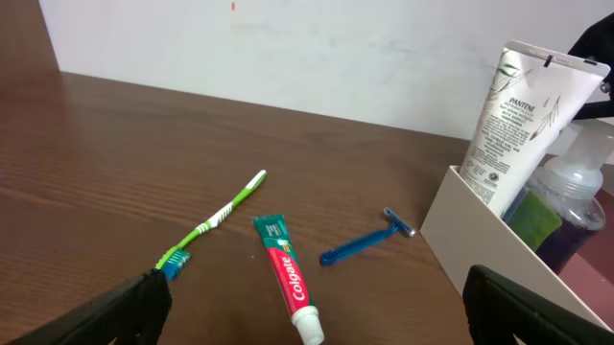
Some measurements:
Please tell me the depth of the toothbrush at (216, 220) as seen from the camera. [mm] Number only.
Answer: 323
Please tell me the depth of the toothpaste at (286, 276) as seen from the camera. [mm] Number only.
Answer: 266
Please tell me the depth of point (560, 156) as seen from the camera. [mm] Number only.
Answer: 267
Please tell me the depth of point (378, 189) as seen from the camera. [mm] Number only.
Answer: 426
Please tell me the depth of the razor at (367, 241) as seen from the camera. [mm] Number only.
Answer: 332
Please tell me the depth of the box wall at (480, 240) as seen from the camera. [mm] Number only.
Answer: 262
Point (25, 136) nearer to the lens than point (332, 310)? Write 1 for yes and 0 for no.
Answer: 0
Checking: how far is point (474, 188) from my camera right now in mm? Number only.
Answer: 291
